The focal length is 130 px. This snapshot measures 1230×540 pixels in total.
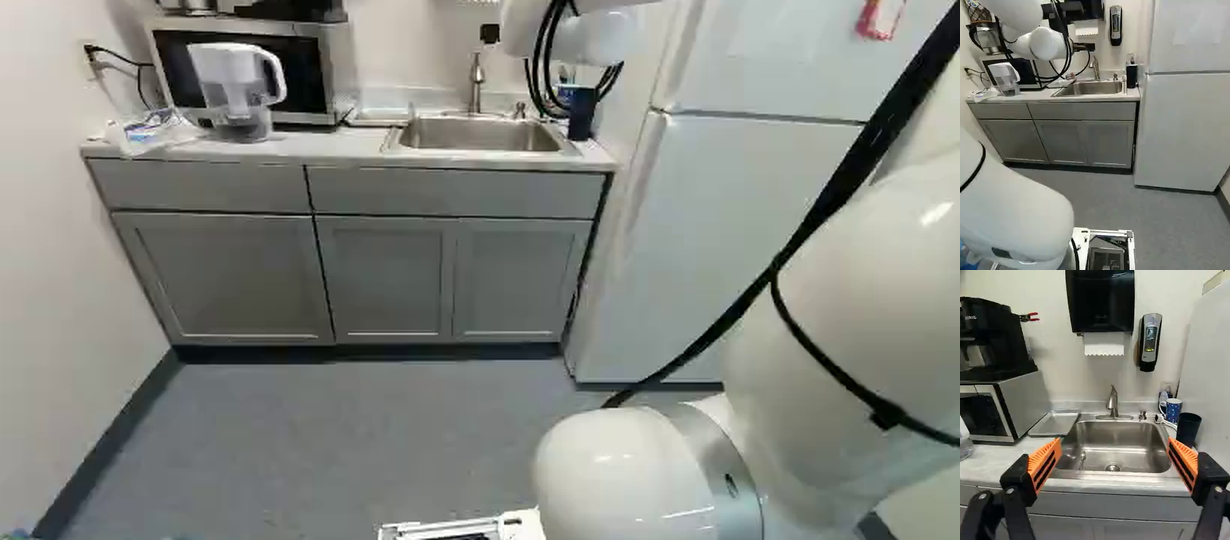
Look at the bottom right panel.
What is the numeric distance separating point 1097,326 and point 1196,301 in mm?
535

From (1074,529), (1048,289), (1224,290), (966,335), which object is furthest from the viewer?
(1048,289)

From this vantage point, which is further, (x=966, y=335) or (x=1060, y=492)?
(x=966, y=335)

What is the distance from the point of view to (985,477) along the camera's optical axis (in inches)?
22.56

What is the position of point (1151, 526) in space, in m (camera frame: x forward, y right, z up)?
(0.482, 0.223, -0.487)

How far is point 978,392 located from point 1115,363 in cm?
72.2

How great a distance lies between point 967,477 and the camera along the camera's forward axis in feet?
1.905

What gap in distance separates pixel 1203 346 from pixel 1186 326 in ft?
0.813

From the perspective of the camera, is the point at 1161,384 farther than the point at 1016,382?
Yes

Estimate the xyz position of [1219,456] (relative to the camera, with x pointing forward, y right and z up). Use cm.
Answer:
(41.8, 45.2, -18.6)

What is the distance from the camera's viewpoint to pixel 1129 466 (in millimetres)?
786

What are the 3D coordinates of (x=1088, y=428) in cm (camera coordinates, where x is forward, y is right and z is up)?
(93.2, -4.6, -16.6)

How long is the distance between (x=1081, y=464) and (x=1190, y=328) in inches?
39.96

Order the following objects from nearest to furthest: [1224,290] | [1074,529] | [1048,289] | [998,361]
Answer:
[1224,290] < [1074,529] < [998,361] < [1048,289]

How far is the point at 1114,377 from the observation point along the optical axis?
93.7 centimetres

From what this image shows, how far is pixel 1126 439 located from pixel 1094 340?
63.7cm

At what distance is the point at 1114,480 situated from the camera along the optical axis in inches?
19.10

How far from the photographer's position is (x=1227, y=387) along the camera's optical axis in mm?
401

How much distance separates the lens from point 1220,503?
0.079m

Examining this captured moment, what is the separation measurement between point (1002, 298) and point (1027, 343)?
288 mm

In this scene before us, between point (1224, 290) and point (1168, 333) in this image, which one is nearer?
point (1224, 290)

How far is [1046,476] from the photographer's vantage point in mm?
151

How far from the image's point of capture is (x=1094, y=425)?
0.919 metres
